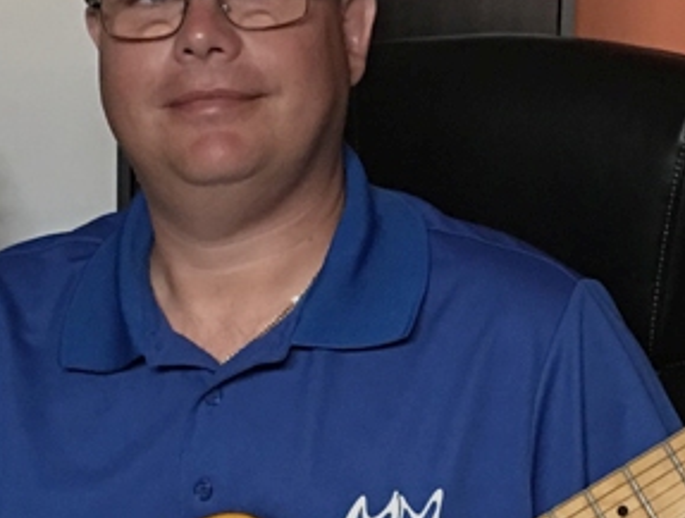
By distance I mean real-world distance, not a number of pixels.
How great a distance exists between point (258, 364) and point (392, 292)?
0.11 m

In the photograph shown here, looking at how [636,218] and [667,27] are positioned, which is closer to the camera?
[636,218]

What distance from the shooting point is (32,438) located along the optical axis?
5.36ft

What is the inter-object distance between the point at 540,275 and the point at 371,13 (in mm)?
294

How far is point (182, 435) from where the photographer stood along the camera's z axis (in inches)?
62.5

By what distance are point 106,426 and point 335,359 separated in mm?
187

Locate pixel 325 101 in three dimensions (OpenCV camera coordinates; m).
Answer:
(-0.01, -0.12, 1.65)

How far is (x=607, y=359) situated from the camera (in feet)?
5.11

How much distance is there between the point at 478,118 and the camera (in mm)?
1871

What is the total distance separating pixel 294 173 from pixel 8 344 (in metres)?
0.27

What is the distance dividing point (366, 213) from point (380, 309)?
110 mm

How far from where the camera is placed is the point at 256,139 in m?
1.61

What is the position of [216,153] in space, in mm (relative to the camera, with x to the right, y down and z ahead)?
(-94, -78, 1598)

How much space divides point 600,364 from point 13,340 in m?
0.47

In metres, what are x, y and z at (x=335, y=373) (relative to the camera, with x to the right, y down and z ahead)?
(-0.01, 0.08, 1.58)

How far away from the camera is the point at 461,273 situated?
1.61 m

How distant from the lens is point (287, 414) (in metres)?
1.57

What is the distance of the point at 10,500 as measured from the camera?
1.62 m

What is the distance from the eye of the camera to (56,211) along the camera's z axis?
9.82ft

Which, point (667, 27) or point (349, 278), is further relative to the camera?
point (667, 27)
